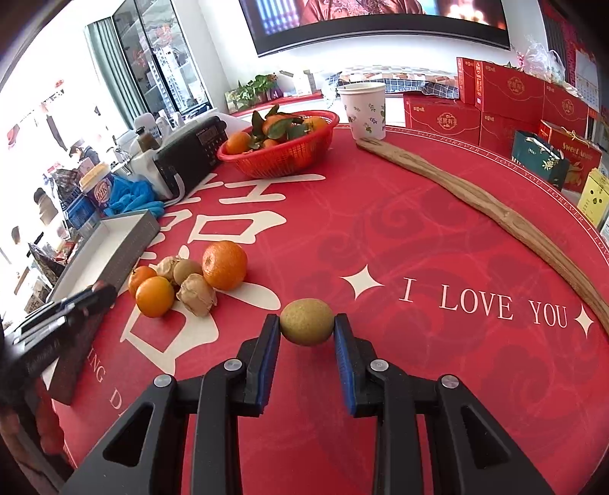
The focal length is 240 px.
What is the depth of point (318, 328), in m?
0.106
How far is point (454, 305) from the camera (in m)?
0.125
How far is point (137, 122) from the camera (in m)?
0.259
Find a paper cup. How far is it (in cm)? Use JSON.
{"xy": [362, 98], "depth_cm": 25.1}
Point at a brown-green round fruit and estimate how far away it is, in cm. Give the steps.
Position in the image: (307, 320)
Opposite edges: (279, 322), (333, 322)
Apparent span = 333 - 279 = 54 px
Real span ≈ 2.6 cm
Distance from the camera = focal length · real span / apparent span = 240 · 2.6 / 54 = 11.6 cm
